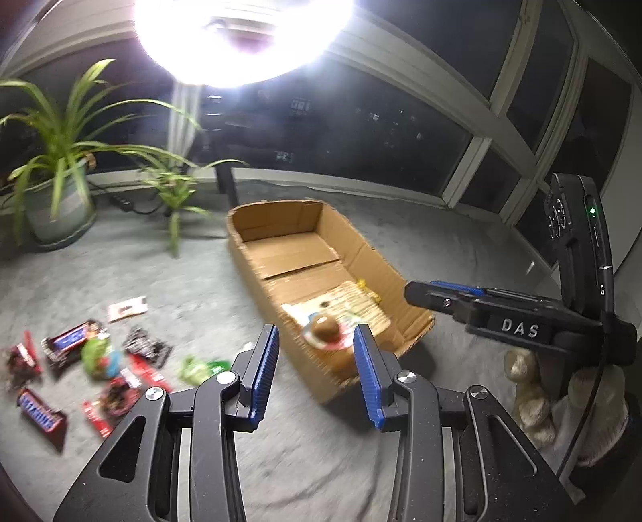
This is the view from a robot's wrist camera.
Which is nearest the camera out of the point at (500, 245) and the point at (150, 298)? Answer in a sentence. -> The nearer one is the point at (150, 298).
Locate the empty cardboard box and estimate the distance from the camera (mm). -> I don't see an empty cardboard box.
Where in the image do you see the flat pale packet, and how far from the camera (in mm)? -> (353, 302), 286mm
